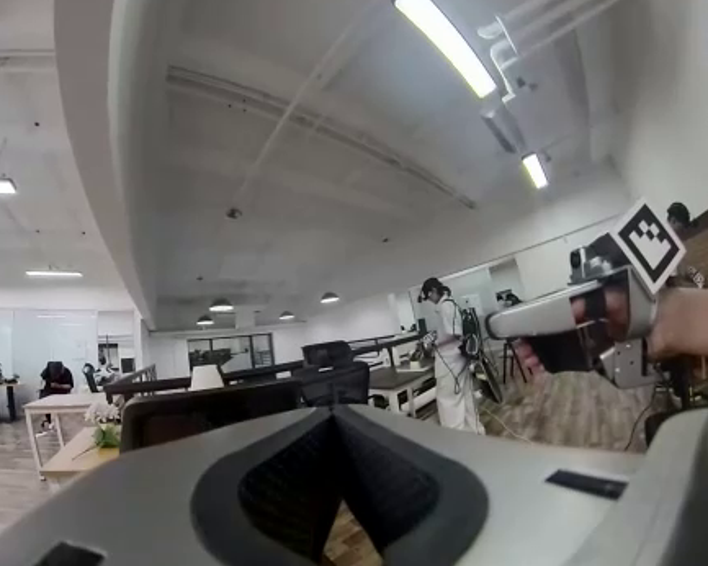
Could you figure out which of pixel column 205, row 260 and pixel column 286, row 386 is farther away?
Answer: Pixel column 205, row 260, it's more distant.
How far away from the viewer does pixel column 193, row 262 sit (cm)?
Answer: Roughly 467 cm.
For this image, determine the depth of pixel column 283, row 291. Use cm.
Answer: Its depth is about 607 cm.
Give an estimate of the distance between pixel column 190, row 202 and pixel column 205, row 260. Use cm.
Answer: About 205 cm apart.
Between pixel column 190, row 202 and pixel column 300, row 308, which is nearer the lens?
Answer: Pixel column 190, row 202.
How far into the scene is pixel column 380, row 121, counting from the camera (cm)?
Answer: The depth is 247 cm.
